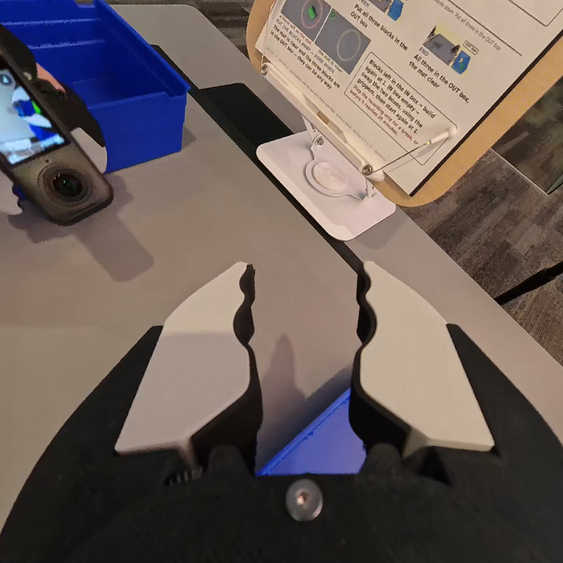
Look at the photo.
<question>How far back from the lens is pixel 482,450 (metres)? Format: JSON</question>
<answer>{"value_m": 0.058}</answer>
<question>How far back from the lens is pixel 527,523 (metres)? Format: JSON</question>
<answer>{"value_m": 0.047}</answer>
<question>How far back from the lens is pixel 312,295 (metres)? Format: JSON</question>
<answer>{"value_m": 0.414}</answer>
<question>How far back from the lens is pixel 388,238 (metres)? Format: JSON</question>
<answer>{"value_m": 0.496}</answer>
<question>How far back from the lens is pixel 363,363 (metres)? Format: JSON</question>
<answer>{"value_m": 0.079}</answer>
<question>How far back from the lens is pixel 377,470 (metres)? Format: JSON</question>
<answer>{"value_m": 0.056}</answer>
